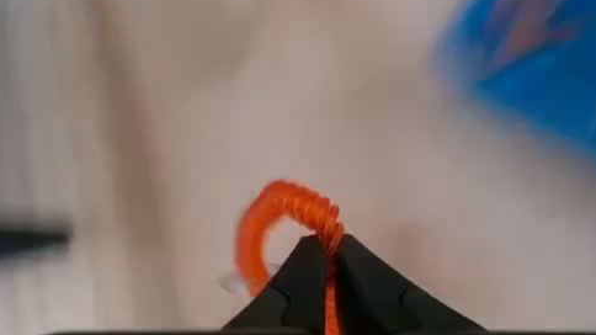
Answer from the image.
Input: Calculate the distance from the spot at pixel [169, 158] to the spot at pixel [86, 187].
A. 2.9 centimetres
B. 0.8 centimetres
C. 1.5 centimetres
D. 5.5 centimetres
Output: D.
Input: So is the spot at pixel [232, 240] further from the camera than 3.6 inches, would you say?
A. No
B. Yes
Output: B.
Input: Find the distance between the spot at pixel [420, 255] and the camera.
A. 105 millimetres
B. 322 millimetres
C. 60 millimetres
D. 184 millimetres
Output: D.
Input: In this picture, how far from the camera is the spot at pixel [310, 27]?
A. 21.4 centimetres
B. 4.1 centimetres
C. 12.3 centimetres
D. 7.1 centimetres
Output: A.
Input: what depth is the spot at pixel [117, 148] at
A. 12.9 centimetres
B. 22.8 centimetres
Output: B.
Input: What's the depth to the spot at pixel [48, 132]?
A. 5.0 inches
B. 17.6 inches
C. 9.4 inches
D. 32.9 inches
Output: C.
